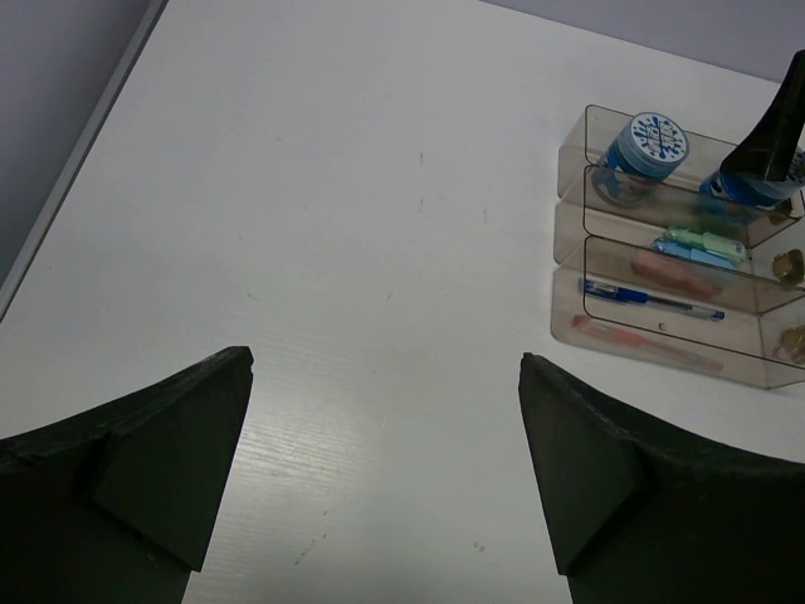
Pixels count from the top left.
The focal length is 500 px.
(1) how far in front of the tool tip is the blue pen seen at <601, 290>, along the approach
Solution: 229 mm
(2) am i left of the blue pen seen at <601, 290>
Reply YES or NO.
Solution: YES
